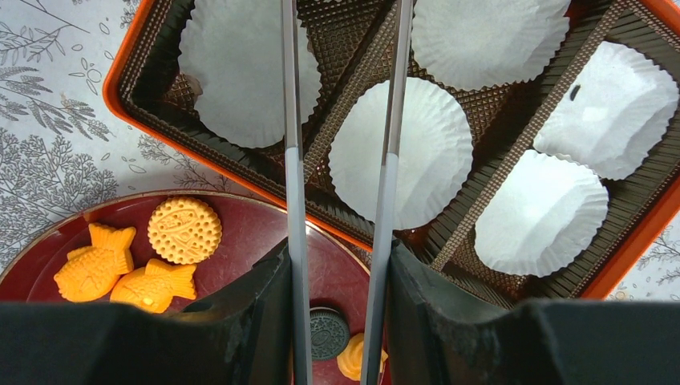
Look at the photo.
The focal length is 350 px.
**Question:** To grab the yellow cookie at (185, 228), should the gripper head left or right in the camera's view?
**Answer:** left

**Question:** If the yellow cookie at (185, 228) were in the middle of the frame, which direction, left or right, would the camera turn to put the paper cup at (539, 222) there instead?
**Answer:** right

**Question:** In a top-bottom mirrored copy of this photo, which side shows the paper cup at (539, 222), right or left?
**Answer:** right

